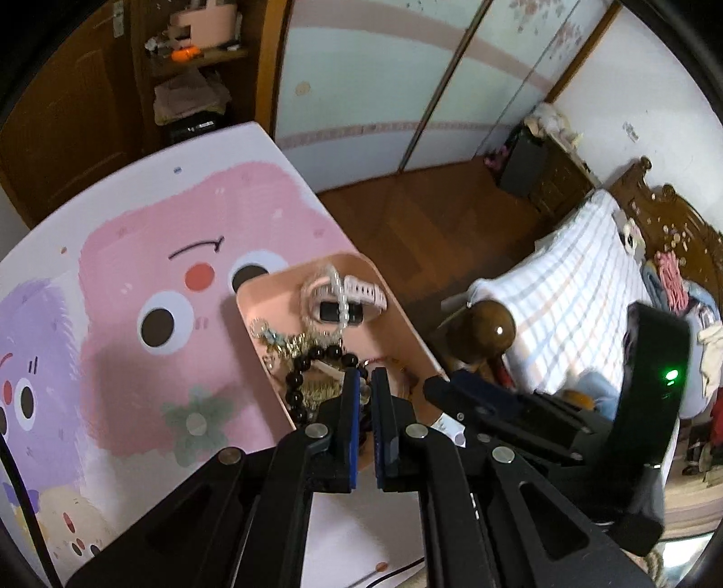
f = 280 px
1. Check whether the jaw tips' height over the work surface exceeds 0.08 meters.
Yes.
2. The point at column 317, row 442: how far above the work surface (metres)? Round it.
0.16 meters.
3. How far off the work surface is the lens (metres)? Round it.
0.24 meters.
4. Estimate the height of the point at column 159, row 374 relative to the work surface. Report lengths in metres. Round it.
0.00 meters.
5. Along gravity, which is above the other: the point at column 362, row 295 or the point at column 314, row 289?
The point at column 362, row 295.
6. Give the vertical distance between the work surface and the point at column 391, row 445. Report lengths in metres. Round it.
0.16 meters.
